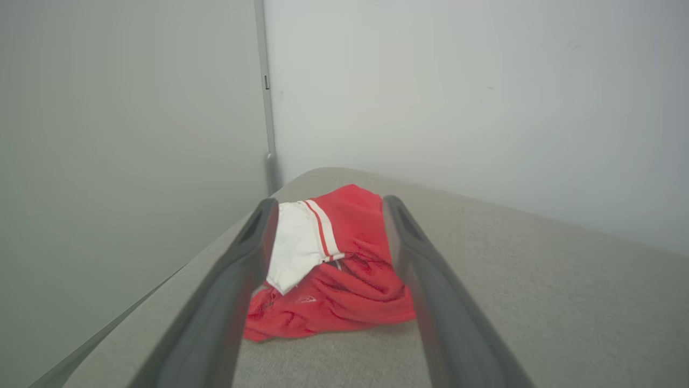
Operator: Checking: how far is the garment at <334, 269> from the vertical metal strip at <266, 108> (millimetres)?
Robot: 637mm.
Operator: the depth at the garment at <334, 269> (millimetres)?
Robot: 242mm.
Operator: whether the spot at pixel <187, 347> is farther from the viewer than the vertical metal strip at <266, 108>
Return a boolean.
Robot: False
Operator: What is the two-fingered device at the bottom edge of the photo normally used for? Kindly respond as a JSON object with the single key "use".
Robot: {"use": "grasping and holding objects"}
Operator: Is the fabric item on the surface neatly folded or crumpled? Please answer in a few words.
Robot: Crumpled in a loose heap.
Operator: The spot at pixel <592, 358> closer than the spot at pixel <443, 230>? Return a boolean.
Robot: True
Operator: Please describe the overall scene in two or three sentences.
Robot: A bunched piece of red and white fabric lies on a plain greyish surface, with the two dark jaws of a gripper reaching towards it from the bottom of the view. Pale, plain walls or panels stand behind and to the left, with a narrow vertical strip near where they meet.
